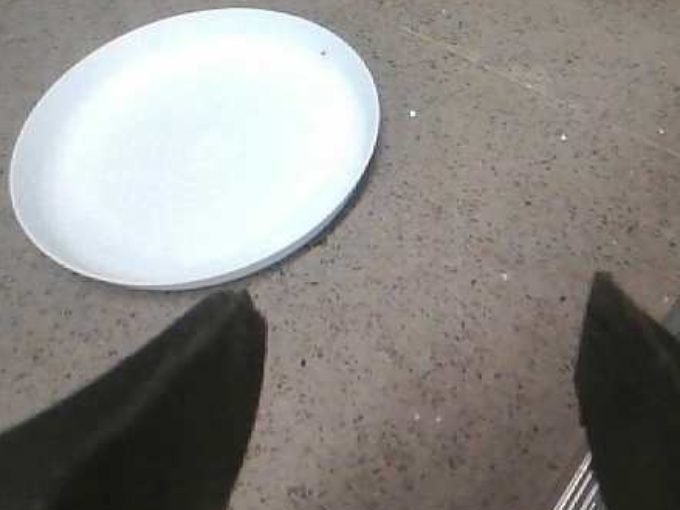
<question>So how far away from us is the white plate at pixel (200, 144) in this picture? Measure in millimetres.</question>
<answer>403 mm</answer>
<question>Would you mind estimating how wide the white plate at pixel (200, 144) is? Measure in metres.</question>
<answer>0.182 m</answer>
